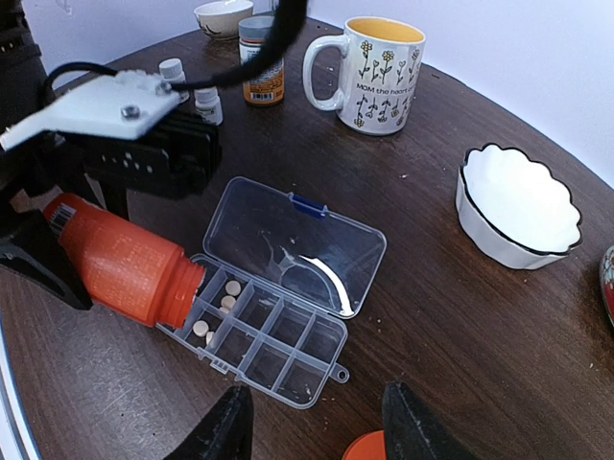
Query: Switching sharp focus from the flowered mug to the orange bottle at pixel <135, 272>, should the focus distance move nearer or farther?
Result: nearer
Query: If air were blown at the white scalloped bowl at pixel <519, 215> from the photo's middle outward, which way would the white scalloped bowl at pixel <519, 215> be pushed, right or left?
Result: right
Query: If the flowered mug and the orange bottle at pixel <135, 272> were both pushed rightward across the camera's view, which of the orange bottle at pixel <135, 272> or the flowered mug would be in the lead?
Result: the flowered mug
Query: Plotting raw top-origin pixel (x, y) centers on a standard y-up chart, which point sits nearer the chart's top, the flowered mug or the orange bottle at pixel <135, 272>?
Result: the orange bottle
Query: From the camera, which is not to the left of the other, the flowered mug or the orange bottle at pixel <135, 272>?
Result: the flowered mug
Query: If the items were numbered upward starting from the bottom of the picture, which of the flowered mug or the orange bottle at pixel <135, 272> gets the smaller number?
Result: the orange bottle
